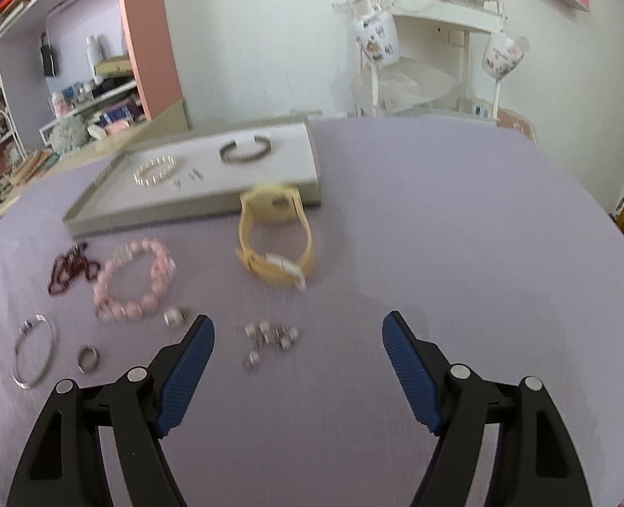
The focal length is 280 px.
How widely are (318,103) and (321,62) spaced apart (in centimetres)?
14.2

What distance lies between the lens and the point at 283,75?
2.432ft

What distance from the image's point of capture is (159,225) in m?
0.237

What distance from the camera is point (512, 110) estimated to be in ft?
2.558

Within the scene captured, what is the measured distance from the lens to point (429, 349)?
0.288ft

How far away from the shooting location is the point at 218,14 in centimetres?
56.4

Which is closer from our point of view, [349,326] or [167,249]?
[349,326]

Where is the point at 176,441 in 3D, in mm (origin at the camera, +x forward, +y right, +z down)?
(111, -71, 102)

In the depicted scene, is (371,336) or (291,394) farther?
(371,336)

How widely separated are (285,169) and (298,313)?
0.175m

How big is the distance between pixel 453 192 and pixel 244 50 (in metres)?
0.781

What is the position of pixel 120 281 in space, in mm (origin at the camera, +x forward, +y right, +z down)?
(188, -157, 24)

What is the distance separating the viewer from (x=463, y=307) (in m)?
0.163

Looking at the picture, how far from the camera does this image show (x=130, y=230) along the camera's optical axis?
0.235 meters

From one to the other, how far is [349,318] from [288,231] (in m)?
0.090

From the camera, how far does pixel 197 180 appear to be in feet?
0.949

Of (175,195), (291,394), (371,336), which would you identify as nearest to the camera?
(291,394)

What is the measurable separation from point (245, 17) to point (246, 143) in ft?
2.014

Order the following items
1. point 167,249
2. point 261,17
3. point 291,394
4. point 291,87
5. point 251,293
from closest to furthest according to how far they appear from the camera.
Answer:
point 291,394 < point 251,293 < point 167,249 < point 261,17 < point 291,87

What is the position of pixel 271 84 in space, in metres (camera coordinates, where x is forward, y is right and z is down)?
(0.759, -0.124, -0.538)

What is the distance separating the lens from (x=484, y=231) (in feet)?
0.691

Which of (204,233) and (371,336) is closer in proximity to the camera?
(371,336)

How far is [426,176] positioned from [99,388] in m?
0.312
